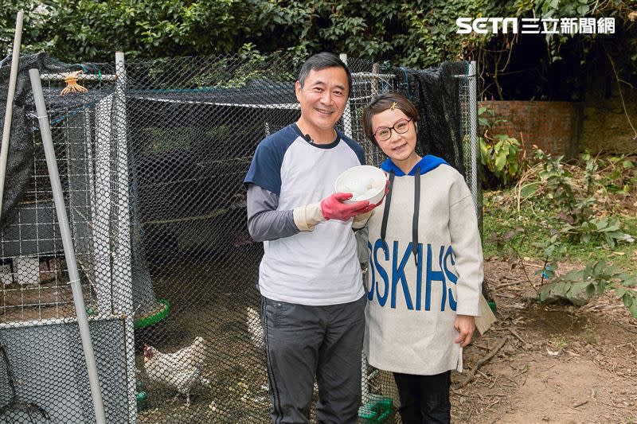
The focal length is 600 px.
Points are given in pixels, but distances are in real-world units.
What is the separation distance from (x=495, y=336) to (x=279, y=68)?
2825mm

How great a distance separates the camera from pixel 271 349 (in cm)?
217

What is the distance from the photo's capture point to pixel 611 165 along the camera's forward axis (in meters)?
9.54

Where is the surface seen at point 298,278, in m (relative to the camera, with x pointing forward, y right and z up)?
(2.13, -0.07, -0.24)

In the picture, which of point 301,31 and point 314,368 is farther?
point 301,31

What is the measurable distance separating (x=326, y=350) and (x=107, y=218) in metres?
1.37

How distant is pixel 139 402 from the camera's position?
10.6ft

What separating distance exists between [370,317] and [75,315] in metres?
1.72

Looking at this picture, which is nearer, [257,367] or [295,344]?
[295,344]

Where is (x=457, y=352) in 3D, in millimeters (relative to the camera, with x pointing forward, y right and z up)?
(2410, 555, -563)

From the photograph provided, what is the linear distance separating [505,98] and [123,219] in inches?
381

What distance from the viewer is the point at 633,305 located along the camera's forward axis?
12.7ft

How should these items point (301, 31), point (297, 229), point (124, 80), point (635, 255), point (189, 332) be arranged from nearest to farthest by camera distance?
point (297, 229) → point (124, 80) → point (189, 332) → point (635, 255) → point (301, 31)

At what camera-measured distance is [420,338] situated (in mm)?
2375

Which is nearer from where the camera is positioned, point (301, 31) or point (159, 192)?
point (159, 192)

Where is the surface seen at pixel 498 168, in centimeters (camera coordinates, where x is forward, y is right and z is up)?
(897, 268, 65)

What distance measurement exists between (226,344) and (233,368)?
0.14 metres

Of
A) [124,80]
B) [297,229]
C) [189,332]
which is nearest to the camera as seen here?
[297,229]

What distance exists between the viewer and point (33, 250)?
117 inches

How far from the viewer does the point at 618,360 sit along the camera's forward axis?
4316mm

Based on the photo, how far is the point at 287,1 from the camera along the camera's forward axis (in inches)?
366

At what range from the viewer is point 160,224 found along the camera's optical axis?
318 cm

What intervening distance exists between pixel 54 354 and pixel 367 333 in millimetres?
1531
